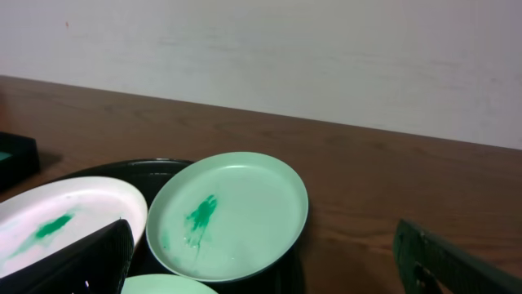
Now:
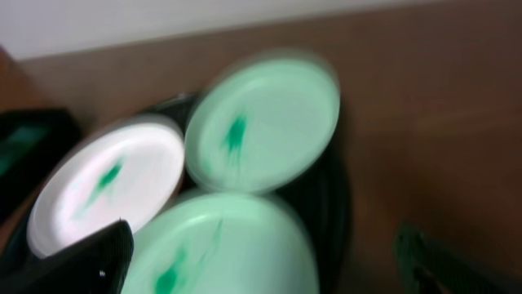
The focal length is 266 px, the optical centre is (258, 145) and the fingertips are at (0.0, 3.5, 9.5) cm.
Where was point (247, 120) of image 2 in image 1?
[218, 201]
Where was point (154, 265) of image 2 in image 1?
out of view
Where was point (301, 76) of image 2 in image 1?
[278, 174]
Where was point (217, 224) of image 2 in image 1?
out of view
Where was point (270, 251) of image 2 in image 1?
out of view
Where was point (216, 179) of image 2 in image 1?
[171, 256]
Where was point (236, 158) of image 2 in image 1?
[198, 239]
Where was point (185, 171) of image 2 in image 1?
[141, 239]
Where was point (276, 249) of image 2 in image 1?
out of view
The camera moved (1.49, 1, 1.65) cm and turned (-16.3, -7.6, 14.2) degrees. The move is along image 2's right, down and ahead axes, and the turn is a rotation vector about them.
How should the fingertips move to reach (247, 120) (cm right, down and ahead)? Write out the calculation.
Same point in image 1: (218, 201)
Lens distortion: small
Corrected for the turn = (218, 201) rotated by (16.3, 7.6, -14.2) degrees = (259, 128)
Shift in x = 259 − 247 = 12 px
Pixels from centre = 259 − 258 = 1 px
Depth = (focal length × move right − pixels from centre × move ahead) / shift = (266 × 1.49 − 1 × 1.65) / 12 = (396.34 − 1.65) / 12 = 394.69 / 12 = 32.9 cm
Right of the camera = (x − centre x) × depth / focal length = (247 − 258) × 32.9 / 266 = -1.4 cm
Down from the camera = (y − centre y) × depth / focal length = (120 − 145) × 32.9 / 266 = -3.1 cm
Offset = (right, down, depth) − fingertips = (-1.4, -3.1, 32.9) − (0.0, 3.5, 9.5) = (-1.4, -6.6, 23.4) cm
Would the fingertips close on that exact spot? no
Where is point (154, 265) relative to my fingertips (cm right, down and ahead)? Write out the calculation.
Same point in image 1: out of view, so can't triangulate
Depth by eye ≈ 23.2 cm
Right of the camera = (x − centre x) × depth / focal length = (154 − 258) × 23.2 / 266 = -9.1 cm
Down from the camera = (y − centre y) × depth / focal length = (265 − 145) × 23.2 / 266 = 10.5 cm
Offset = (right, down, depth) − fingertips = (-9.1, 10.5, 23.2) − (0.0, 3.5, 9.5) = (-9.1, 7.0, 13.7) cm
Would the fingertips close on that exact spot? no
